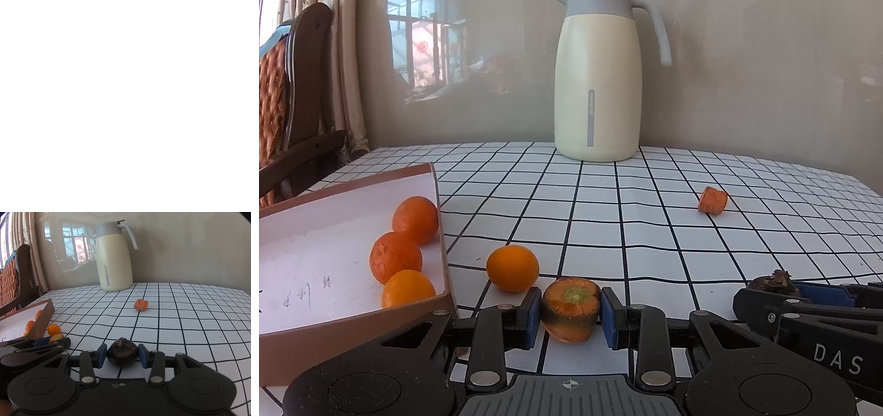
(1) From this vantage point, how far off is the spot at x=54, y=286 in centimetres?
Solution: ~67.2 cm
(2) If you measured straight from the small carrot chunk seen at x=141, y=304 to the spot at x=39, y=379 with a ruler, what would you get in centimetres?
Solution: ~24.7 cm
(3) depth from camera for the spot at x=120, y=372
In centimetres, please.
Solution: ~14.8 cm
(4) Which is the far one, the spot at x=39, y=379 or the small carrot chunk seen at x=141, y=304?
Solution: the small carrot chunk seen at x=141, y=304
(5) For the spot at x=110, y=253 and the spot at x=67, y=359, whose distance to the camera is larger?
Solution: the spot at x=110, y=253
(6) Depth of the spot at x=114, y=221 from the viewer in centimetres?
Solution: ~30.6 cm
